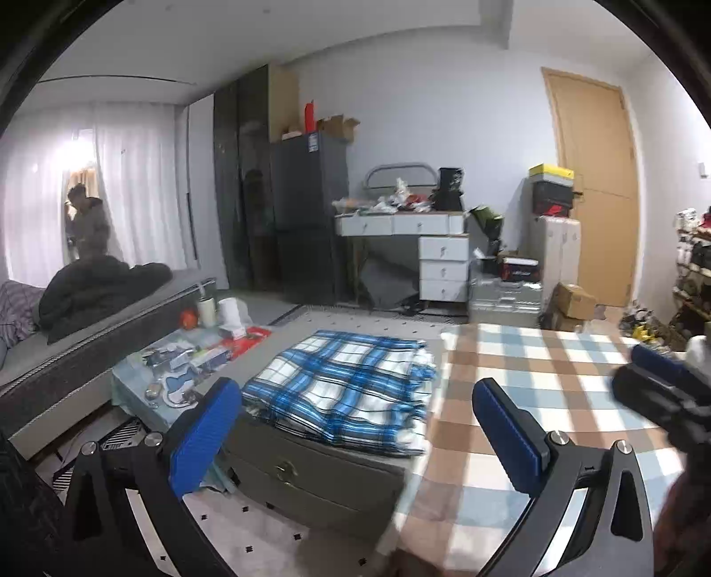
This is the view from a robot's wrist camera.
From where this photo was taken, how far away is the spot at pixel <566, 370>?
It's about 46.1 cm away.
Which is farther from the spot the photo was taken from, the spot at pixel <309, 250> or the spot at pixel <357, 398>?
It's the spot at pixel <309, 250>.
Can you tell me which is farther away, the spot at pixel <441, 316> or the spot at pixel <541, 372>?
The spot at pixel <441, 316> is deeper.
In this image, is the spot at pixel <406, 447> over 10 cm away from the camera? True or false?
true
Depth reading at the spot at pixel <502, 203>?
Somewhere near 180.2 cm.
